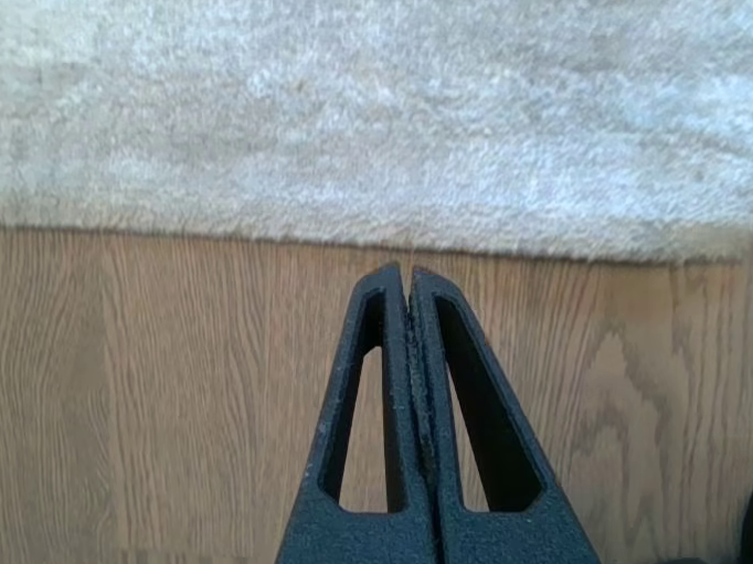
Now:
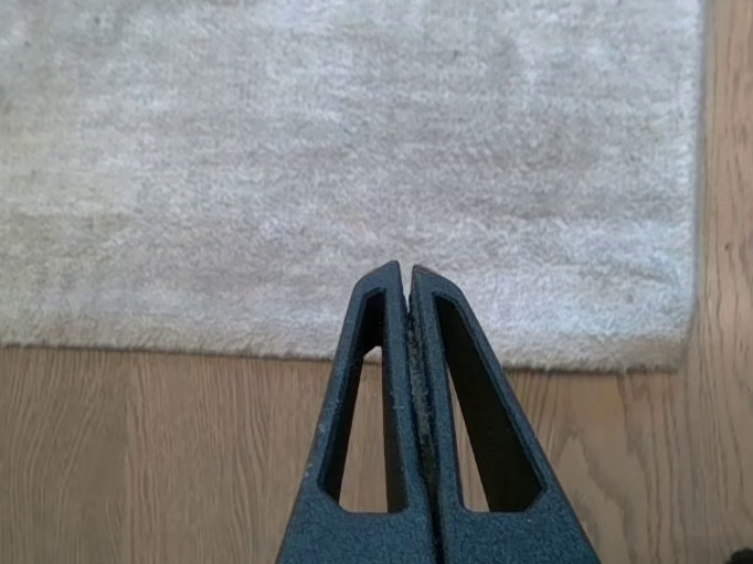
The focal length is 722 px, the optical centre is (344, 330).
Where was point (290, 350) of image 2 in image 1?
[288, 233]
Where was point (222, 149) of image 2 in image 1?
out of view
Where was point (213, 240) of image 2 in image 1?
[190, 97]
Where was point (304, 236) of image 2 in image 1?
[302, 93]
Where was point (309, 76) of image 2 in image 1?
out of view
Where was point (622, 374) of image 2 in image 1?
[677, 265]
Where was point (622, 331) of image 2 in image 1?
[684, 217]
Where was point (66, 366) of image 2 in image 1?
[28, 250]
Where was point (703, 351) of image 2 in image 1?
out of view
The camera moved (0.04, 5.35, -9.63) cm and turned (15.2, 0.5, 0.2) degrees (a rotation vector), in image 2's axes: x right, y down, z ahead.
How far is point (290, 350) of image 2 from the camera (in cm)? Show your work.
Same point in image 1: (288, 233)
Lens distortion: small
Corrected for the turn = (288, 233) rotated by (-15.2, -0.5, -0.2) degrees = (282, 426)
Parallax in y = 426 - 350 = 76 px
Pixels from centre = 426 - 330 = 96 px
Depth = (focal length × move down - pixels from centre × move ahead) / parallax = (722 × 5.35 - 96 × (-9.63)) / 76 = (3862.7 - (-924.48)) / 76 = 4787.18 / 76 = 63.0 cm
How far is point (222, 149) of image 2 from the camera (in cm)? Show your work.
Same point in image 1: out of view, so can't triangulate
Estimated depth ≈ 62.9 cm
